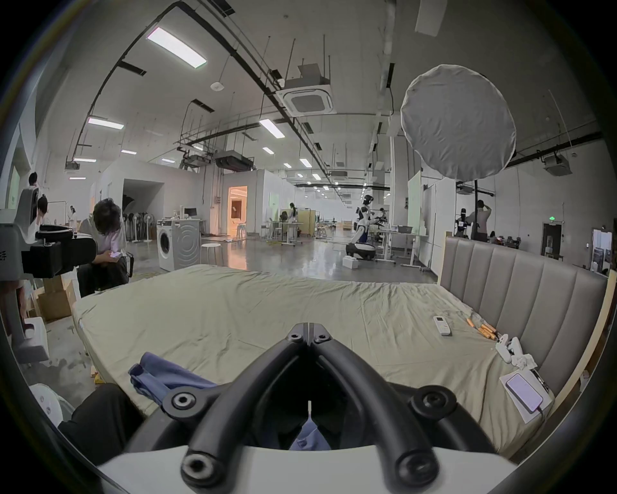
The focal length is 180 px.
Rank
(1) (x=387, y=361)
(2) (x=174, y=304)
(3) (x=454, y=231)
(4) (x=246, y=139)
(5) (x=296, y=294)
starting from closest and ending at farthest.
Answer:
(1) (x=387, y=361), (2) (x=174, y=304), (5) (x=296, y=294), (3) (x=454, y=231), (4) (x=246, y=139)

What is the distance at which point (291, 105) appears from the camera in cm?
296.7

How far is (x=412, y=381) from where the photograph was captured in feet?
1.139

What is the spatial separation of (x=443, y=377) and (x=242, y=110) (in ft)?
25.857

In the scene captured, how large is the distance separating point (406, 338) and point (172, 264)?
3.049 m

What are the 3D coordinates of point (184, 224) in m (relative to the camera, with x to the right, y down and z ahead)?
(-1.954, -0.348, 2.426)

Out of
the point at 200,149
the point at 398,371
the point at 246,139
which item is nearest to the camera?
the point at 398,371

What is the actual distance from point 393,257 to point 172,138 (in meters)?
10.230

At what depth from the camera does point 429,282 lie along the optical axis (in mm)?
2560

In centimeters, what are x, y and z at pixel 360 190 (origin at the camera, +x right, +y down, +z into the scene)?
(216.5, -238.0, 720.8)

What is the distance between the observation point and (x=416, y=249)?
422.6cm

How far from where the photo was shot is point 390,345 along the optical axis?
0.519 m

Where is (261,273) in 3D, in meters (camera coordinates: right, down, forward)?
(-0.338, 0.192, 1.275)

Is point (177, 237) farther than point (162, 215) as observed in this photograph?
No

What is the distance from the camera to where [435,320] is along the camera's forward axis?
2.083ft

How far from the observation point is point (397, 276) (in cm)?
296.3

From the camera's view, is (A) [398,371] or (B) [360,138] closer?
(A) [398,371]

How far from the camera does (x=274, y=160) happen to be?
7772 mm

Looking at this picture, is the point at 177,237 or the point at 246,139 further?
the point at 246,139

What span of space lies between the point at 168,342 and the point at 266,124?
509.6 centimetres

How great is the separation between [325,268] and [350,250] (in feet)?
3.304

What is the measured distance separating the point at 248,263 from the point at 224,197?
5.395 meters

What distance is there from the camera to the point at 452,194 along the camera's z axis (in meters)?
2.137
